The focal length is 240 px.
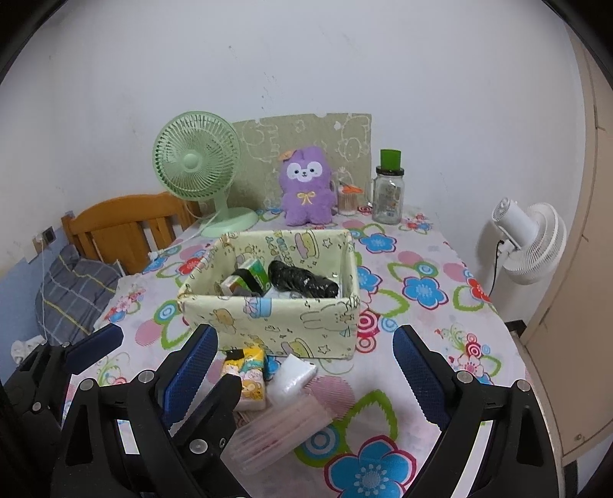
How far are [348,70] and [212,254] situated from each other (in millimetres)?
588

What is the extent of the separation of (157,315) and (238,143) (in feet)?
1.24

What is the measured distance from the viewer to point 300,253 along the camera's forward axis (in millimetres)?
350

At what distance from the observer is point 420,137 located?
55.4 cm

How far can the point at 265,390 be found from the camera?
22.6 cm

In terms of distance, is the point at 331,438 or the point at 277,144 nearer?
the point at 331,438

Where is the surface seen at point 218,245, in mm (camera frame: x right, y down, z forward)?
(-126, -24, 326)

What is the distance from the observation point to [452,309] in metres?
0.31

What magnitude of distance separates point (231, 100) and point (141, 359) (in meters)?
0.67

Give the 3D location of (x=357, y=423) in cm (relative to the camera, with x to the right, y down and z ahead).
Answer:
(5.3, 16.1, 19.2)

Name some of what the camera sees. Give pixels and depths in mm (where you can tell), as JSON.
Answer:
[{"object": "purple plush", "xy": [307, 188], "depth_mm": 557}, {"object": "white packet", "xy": [291, 377], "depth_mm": 230}, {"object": "white fan", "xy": [525, 241]}, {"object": "cartoon tissue pack", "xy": [249, 377], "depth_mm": 215}, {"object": "pale yellow fabric box", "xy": [276, 326], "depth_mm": 231}, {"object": "clear pink-striped pouch", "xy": [280, 433]}]

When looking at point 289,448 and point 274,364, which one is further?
point 274,364

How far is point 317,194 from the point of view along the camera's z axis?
22.01 inches

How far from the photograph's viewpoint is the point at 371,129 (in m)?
0.56

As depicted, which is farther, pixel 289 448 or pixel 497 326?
pixel 497 326

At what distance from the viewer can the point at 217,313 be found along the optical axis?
0.736 feet

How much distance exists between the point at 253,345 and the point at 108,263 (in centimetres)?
104.3

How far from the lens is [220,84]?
0.51 m
